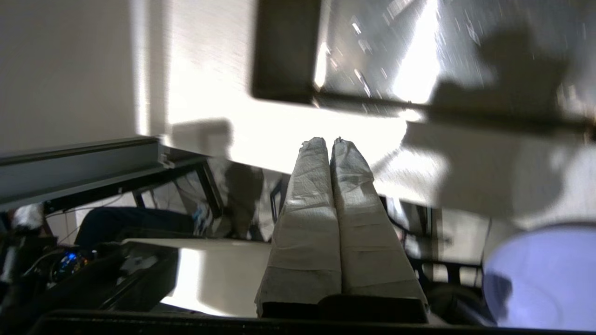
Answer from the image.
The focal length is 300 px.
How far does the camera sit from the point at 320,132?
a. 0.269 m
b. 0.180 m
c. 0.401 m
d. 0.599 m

c

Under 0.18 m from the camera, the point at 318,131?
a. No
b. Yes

a

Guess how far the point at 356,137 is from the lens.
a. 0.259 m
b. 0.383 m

b

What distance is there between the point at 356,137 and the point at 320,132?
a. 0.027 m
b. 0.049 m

b

